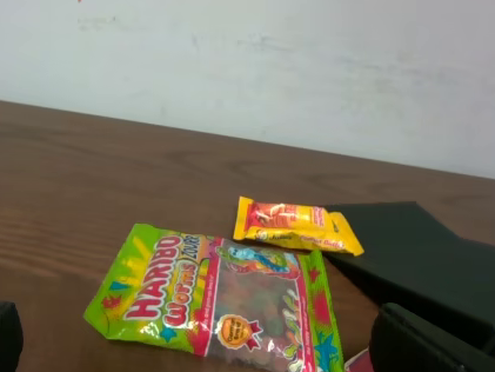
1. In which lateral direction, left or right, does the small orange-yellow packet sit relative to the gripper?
Right.
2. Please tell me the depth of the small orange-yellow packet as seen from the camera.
About 37.6 centimeters.
